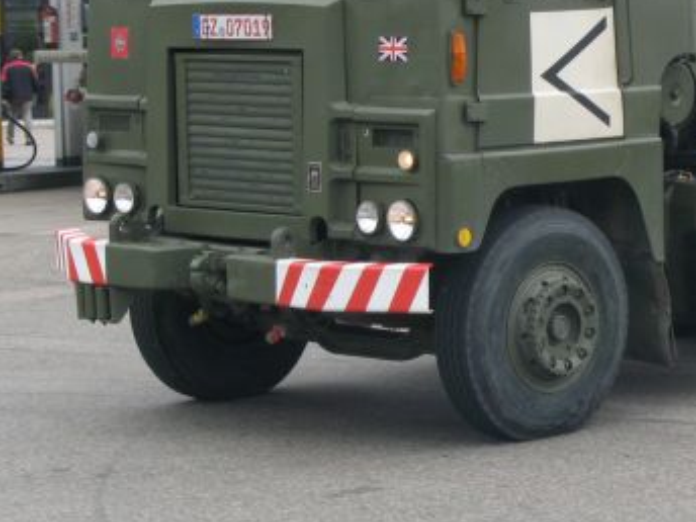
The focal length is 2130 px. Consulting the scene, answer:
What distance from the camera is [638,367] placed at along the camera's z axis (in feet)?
35.5

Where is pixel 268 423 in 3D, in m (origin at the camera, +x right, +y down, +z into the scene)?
(-0.35, 0.72, 9.46)

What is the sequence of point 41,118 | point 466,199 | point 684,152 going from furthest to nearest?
point 41,118, point 684,152, point 466,199

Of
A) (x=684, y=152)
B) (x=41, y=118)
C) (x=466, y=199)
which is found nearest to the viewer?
(x=466, y=199)

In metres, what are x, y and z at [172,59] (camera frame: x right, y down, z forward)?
(-0.74, -0.85, 9.06)

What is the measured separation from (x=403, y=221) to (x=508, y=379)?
0.81 metres

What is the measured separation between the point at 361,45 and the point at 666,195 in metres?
1.83

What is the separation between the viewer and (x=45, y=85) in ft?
151

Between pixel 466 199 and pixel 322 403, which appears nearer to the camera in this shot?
pixel 466 199

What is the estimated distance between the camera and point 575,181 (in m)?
8.96

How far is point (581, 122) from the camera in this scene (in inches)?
350

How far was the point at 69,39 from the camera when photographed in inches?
962

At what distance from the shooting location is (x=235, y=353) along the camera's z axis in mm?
10047

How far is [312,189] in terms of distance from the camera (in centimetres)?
860

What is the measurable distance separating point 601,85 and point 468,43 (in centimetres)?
86

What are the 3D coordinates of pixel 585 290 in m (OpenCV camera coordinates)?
(0.99, 0.12, 8.87)

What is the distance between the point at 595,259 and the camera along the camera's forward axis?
8.88 metres

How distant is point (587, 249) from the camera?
8841 mm

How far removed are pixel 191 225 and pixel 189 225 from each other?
0.01 metres

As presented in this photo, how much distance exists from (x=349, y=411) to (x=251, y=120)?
1.62 metres

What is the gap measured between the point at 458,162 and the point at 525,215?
1.85 ft

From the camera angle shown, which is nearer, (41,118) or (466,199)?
(466,199)
